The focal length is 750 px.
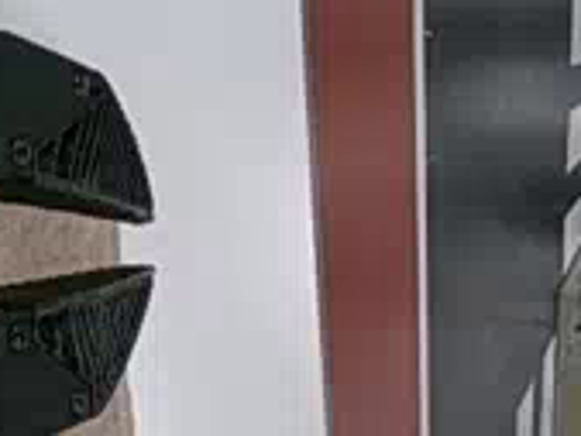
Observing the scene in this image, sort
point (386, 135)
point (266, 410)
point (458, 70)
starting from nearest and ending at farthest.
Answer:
1. point (266, 410)
2. point (386, 135)
3. point (458, 70)

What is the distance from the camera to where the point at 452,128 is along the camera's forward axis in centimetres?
347.8

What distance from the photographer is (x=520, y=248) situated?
4891mm

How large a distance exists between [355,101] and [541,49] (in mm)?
2973

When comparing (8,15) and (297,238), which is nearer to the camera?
(8,15)

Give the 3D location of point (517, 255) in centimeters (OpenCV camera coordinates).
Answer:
(152.8, 25.2, 484.0)

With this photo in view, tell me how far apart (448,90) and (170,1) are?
125.12 inches

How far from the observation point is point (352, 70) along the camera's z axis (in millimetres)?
2530

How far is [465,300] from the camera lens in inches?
152.28

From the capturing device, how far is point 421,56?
10.116 feet

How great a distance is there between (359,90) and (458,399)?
204.8cm

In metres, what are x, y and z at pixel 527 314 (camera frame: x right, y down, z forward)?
(1.741, 0.705, 5.255)

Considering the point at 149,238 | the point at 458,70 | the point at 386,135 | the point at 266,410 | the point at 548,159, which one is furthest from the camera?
the point at 548,159

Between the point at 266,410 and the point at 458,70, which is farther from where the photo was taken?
the point at 458,70

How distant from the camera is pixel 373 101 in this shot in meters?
2.698

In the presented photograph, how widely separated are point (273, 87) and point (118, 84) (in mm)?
121

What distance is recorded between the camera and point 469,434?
13.518ft

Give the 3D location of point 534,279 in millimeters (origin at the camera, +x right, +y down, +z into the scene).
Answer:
(1849, 466, 5425)

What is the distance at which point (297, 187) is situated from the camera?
47.3cm

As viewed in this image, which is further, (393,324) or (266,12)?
(393,324)

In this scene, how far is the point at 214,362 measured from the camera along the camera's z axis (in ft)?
1.372

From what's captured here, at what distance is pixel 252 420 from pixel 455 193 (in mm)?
3288

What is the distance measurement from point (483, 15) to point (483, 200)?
0.991 meters
